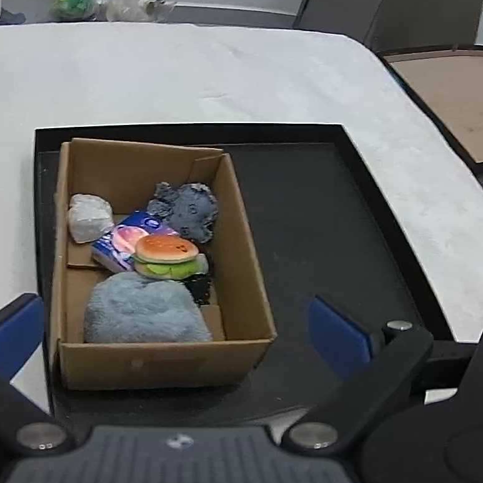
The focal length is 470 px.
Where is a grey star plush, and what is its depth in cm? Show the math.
Location: (187, 207)
Edges: (154, 191), (215, 220)
Size in the image = sqrt((215 - 154)^2 + (220 - 191)^2) = 68 px
Real size: about 6.6 cm
Depth = focal length * real size / size in the image = 470 * 6.6 / 68 = 45.6 cm
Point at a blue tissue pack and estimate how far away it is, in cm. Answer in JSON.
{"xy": [120, 237], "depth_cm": 42.5}
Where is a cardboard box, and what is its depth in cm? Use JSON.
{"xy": [248, 247], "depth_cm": 37.1}
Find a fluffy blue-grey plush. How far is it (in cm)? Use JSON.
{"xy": [142, 312], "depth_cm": 32.3}
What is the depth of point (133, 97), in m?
0.65
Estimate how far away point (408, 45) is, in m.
0.97
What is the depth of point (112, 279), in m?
0.36
